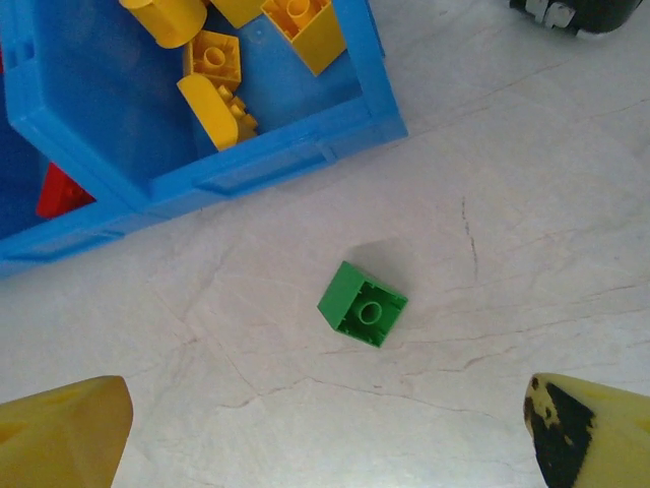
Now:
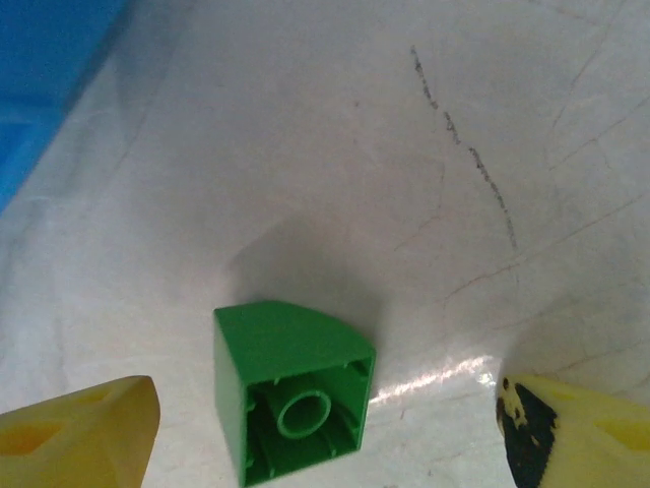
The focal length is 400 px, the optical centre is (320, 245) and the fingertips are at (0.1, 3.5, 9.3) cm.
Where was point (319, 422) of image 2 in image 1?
[373, 321]
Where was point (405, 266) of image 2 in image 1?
[430, 274]
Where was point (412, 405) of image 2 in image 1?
[408, 340]
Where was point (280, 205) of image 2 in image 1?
[389, 231]
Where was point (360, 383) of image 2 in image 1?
[395, 312]
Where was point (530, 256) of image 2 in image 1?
[480, 285]
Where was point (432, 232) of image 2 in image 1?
[446, 263]
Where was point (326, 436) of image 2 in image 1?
[370, 332]
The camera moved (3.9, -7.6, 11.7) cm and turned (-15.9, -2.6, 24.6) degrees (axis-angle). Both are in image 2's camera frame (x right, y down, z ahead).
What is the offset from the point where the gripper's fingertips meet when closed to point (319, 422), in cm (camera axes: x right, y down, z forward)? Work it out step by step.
Same point in image 1: (373, 321)
Lens distortion: small
Corrected for the turn = (373, 321) rotated by (15.9, 2.6, -24.6) degrees = (394, 180)
Shift in y = 180 - 422 = -242 px
Pixels from centre = 180 - 245 = -65 px
Depth = (focal length * move down - pixels from centre * move ahead) / shift = (400 * (-7.6) - (-65) * 11.7) / (-242) = (-3040 - (-760.5)) / (-242) = -2279.5 / (-242) = 9.4 cm
Right of the camera = (x - centre x) * depth / focal length = (319 - 320) * 9.4 / 400 = 0.0 cm
Down from the camera = (y - centre y) * depth / focal length = (422 - 245) * 9.4 / 400 = 4.2 cm
Offset = (right, down, depth) - fingertips = (0.0, 4.2, 9.4) - (0.1, 3.5, 9.3) = (-0.1, 0.7, 0.1) cm
Between the fingers? yes
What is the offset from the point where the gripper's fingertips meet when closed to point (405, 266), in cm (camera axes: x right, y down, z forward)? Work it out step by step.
Same point in image 1: (430, 274)
Lens distortion: small
Corrected for the turn = (430, 274) rotated by (15.9, 2.6, -24.6) degrees = (431, 109)
Shift in y = 109 - 266 = -157 px
Pixels from centre = 109 - 245 = -136 px
Depth = (focal length * move down - pixels from centre * move ahead) / shift = (400 * (-7.6) - (-136) * 11.7) / (-157) = (-3040 - (-1591.2)) / (-157) = -1448.8 / (-157) = 9.2 cm
Right of the camera = (x - centre x) * depth / focal length = (405 - 320) * 9.2 / 400 = 2.0 cm
Down from the camera = (y - centre y) * depth / focal length = (266 - 245) * 9.2 / 400 = 0.5 cm
Offset = (right, down, depth) - fingertips = (2.0, 0.5, 9.2) - (0.1, 3.5, 9.3) = (1.9, -3.0, -0.1) cm
Between the fingers? no
